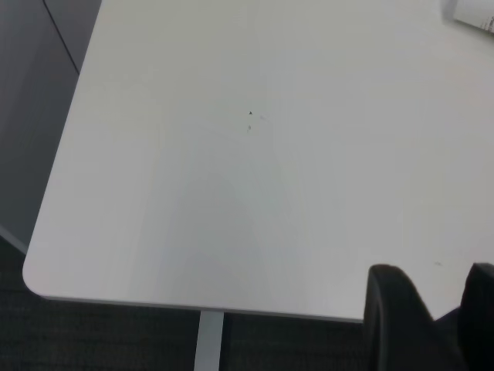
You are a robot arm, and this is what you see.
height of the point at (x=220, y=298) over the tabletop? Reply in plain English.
Relative to the tabletop, the height of the point at (x=220, y=298) is 0.0 cm.
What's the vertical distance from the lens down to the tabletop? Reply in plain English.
The camera is 48.5 cm above the tabletop.
